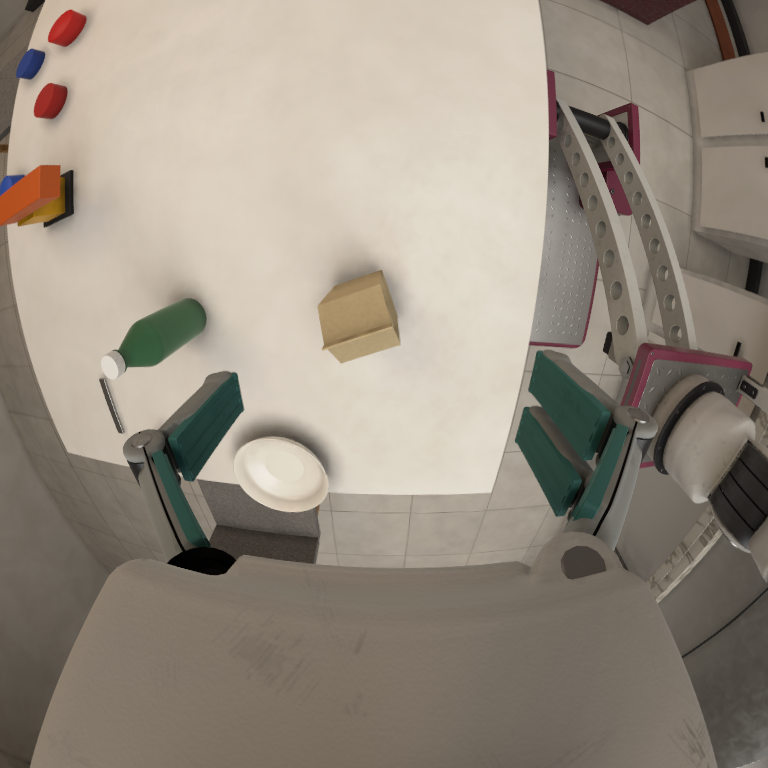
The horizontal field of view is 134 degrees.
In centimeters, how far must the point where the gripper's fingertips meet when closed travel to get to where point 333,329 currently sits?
24.2

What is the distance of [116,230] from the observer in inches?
16.54

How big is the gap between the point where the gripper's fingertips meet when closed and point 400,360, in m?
0.416

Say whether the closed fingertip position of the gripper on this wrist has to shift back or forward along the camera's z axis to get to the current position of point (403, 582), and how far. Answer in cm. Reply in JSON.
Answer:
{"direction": "back", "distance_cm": 9.1}

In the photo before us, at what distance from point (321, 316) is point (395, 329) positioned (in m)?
0.088

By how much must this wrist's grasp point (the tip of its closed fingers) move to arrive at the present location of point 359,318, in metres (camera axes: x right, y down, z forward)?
(-0.027, -0.076, 0.223)

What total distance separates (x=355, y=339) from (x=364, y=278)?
150mm

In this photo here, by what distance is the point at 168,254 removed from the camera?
1.481ft

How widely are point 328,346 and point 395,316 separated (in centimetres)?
14.0

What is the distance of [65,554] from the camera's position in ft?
6.536

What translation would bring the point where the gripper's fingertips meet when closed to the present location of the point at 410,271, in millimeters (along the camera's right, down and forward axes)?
(40, -175, 346)

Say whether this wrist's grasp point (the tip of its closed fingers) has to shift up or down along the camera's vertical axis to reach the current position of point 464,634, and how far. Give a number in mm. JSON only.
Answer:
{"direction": "down", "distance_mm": 23}

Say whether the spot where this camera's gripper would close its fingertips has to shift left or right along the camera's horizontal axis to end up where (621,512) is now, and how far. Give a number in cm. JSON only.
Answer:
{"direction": "right", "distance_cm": 4.9}

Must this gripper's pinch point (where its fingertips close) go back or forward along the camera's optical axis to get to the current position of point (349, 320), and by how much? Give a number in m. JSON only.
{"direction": "forward", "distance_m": 0.225}

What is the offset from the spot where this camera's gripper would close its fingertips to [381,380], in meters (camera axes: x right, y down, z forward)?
(-0.004, -0.010, 0.429)

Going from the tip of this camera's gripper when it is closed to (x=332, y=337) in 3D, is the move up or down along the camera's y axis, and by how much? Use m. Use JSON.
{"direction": "up", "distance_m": 0.056}

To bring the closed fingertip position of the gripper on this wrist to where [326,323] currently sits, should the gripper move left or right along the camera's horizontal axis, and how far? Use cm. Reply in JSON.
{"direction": "left", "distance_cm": 6.5}

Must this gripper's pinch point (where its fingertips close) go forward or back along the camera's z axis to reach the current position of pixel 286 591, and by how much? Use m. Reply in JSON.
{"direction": "back", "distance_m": 0.096}

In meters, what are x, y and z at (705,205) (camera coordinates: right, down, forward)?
(1.517, -0.842, 0.833)

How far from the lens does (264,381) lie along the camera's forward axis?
56.2 centimetres
